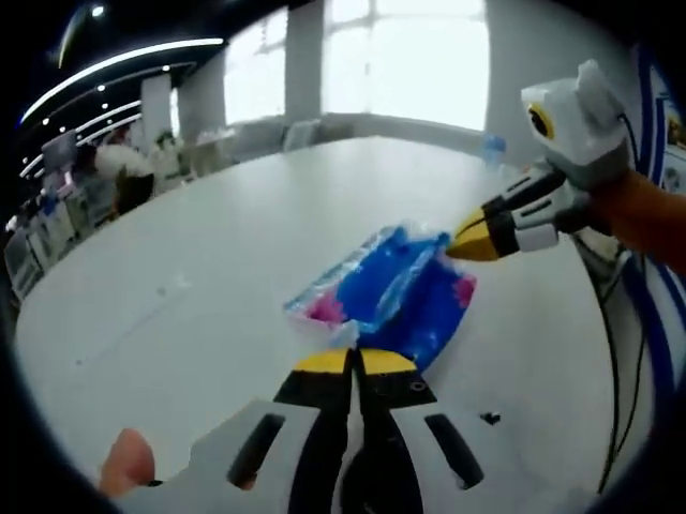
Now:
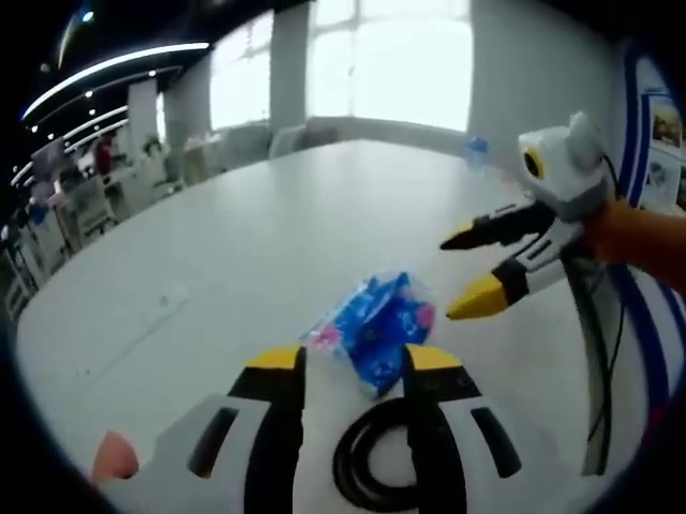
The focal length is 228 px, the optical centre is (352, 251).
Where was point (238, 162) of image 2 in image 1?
[251, 155]
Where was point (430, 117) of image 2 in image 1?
[447, 115]
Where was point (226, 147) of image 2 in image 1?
[240, 141]
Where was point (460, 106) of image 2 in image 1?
[477, 105]
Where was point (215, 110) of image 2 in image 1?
[230, 106]
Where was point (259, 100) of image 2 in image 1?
[275, 96]
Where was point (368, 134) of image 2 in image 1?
[384, 131]
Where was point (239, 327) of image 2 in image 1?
[238, 323]
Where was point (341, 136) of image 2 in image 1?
[357, 132]
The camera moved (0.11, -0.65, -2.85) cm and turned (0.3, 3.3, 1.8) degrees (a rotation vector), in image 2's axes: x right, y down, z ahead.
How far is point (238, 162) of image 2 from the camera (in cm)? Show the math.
Match in image 1: (251, 155)
Lens distortion: too large to triangulate
Estimated depth ≈ 196.6 cm
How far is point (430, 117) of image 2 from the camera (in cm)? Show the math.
Match in image 1: (447, 115)
Lens distortion: too large to triangulate
Estimated depth ≈ 170.7 cm
